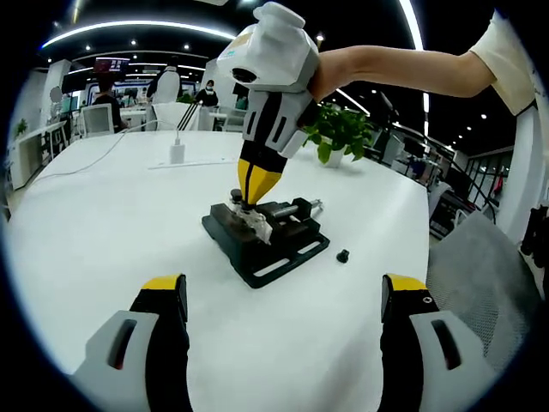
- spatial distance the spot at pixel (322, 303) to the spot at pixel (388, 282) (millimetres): 105
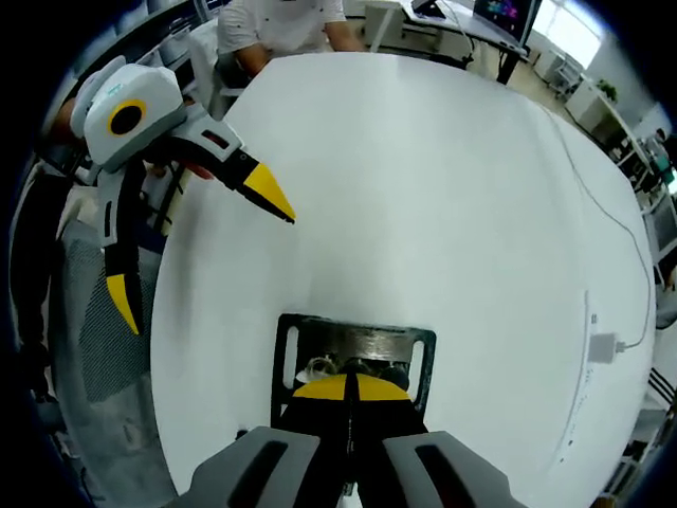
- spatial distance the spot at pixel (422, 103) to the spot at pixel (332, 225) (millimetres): 240
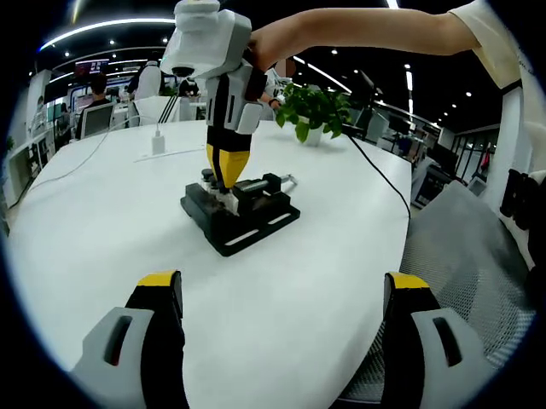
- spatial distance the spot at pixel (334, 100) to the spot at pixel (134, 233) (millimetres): 828
